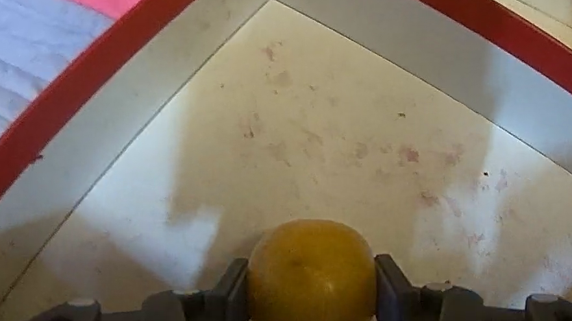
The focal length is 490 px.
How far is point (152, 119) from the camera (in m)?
0.209
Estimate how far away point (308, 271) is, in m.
0.126
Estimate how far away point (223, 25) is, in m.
0.225
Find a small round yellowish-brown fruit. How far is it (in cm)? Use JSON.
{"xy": [311, 270], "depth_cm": 12.6}
